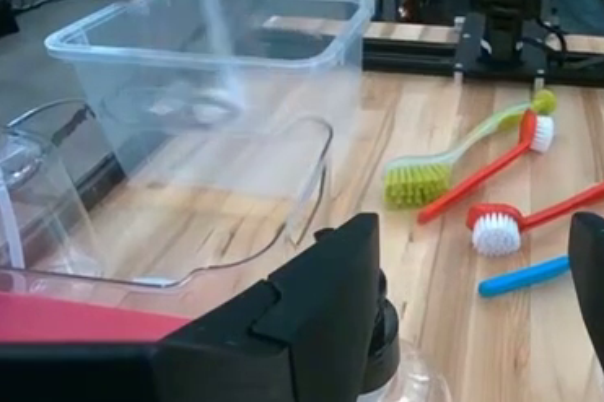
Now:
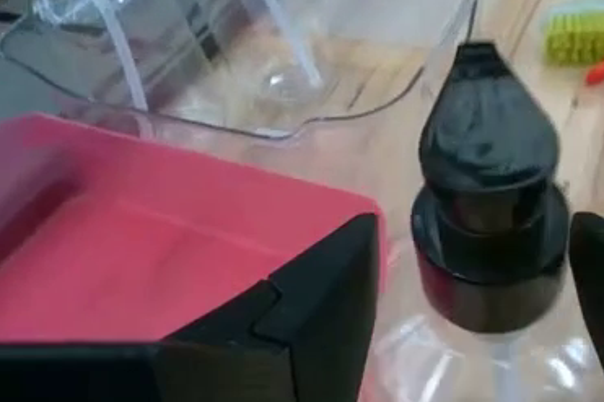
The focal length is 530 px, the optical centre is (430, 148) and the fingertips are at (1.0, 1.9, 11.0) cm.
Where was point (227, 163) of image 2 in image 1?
[107, 309]
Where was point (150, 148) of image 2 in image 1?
[24, 301]
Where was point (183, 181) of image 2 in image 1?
[64, 330]
